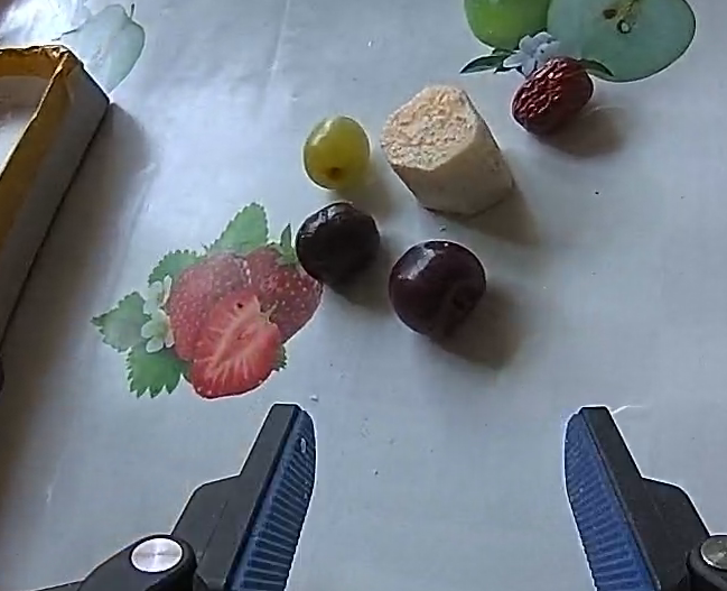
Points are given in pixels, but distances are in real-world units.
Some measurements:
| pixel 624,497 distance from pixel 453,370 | 11.7 centimeters |
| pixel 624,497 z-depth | 8.8 centimeters |
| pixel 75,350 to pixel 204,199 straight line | 8.0 centimeters |
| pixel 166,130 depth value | 29.3 centimeters |
